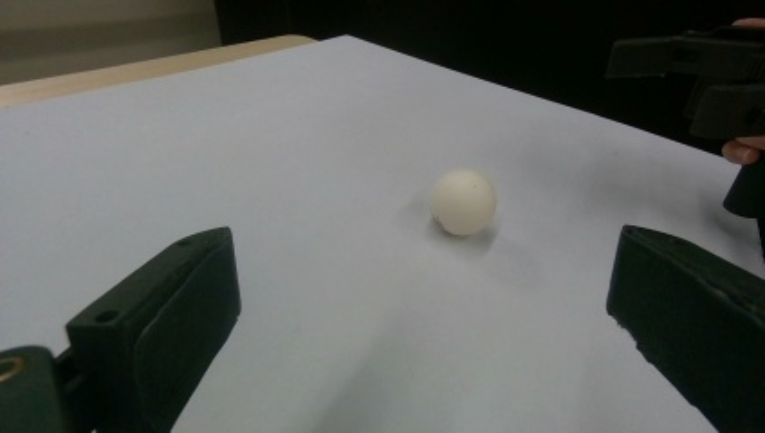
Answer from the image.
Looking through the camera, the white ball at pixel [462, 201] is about 9 inches away.
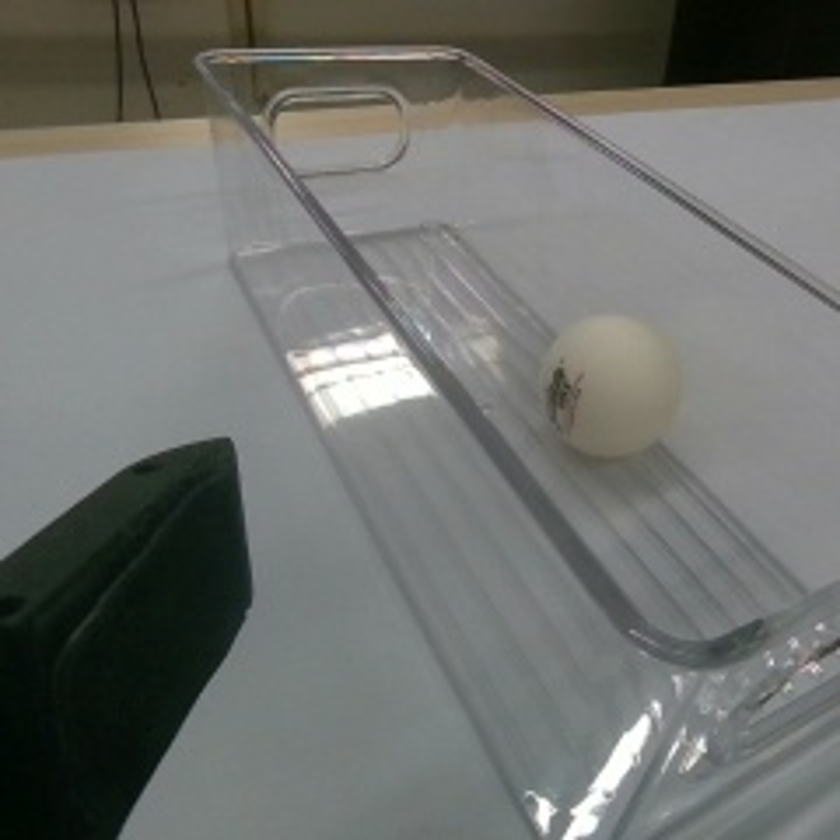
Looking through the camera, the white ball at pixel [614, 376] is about 8 inches away.
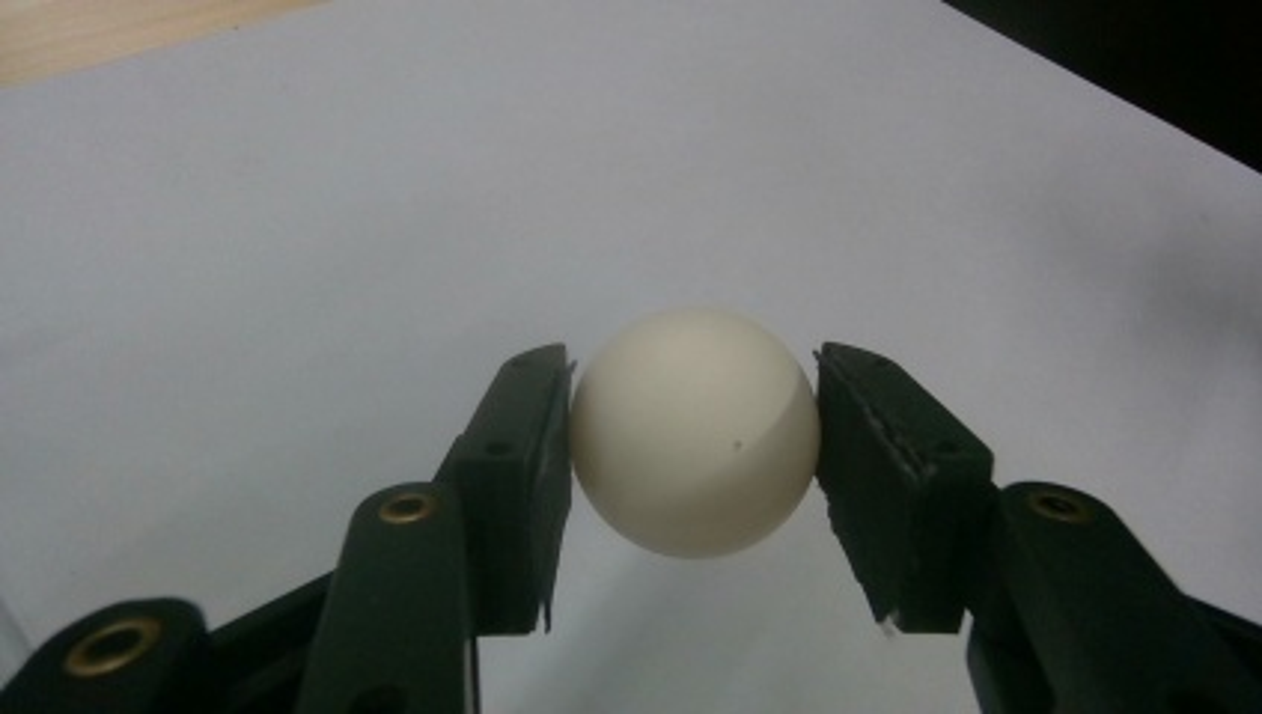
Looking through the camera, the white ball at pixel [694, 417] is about 3 inches away.
